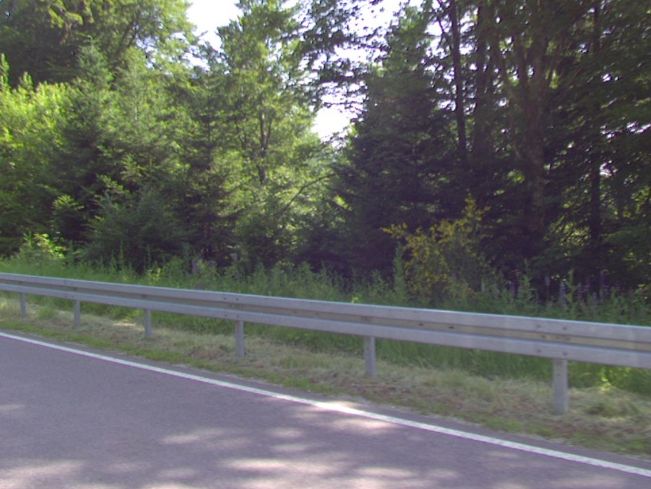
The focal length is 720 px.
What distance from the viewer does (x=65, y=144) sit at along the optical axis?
28162 millimetres

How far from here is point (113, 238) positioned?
63.0ft

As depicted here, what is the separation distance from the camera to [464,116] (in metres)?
20.4

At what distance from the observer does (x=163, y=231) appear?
65.7ft

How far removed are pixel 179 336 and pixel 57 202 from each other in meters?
16.2

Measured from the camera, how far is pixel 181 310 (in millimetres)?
9052

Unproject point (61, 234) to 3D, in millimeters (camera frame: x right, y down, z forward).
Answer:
(-9120, -343, 24807)

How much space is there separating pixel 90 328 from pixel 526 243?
9.74 meters

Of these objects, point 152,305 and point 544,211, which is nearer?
point 152,305

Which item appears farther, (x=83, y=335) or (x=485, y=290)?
(x=83, y=335)

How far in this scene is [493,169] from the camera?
53.6 feet

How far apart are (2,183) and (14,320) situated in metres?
18.1

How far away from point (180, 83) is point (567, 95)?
101ft

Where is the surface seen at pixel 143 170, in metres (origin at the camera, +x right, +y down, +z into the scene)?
(-6.50, -2.58, 25.59)

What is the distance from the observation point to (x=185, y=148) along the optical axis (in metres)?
24.8

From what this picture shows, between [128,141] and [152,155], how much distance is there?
113 centimetres

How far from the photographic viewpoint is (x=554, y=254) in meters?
15.1

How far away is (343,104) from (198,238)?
10.0 m

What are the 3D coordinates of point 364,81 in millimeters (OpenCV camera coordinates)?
(1081, -4391, 19711)

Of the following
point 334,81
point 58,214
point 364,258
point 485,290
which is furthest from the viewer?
point 58,214

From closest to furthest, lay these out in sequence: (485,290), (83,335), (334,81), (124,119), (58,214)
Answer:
(485,290) < (83,335) < (334,81) < (124,119) < (58,214)

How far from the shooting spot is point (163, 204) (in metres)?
20.1

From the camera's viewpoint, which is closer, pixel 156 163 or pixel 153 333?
pixel 153 333
